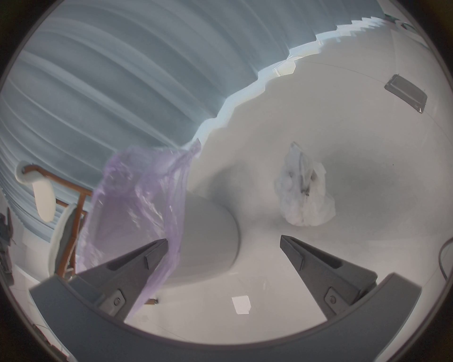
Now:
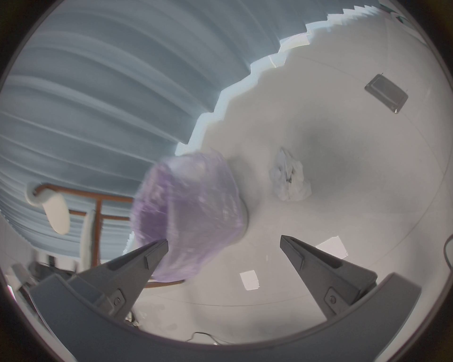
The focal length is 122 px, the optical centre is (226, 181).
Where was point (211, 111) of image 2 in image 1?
[214, 116]
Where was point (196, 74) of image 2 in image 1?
[201, 76]
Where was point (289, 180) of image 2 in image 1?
[305, 191]
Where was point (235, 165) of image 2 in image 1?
[231, 175]
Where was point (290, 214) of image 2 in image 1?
hidden
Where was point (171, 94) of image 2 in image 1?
[174, 96]
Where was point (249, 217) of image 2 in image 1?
[242, 245]
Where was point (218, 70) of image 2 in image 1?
[225, 75]
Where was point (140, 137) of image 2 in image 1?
[137, 138]
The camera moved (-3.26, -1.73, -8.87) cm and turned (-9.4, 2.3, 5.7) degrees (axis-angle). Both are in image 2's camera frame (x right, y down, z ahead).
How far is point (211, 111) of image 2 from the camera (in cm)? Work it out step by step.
In image 1: (214, 116)
Lens distortion: too large to triangulate
Estimated depth ~ 54.4 cm
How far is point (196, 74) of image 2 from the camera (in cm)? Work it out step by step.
In image 1: (201, 76)
Lens distortion: too large to triangulate
Estimated depth ~ 40.2 cm
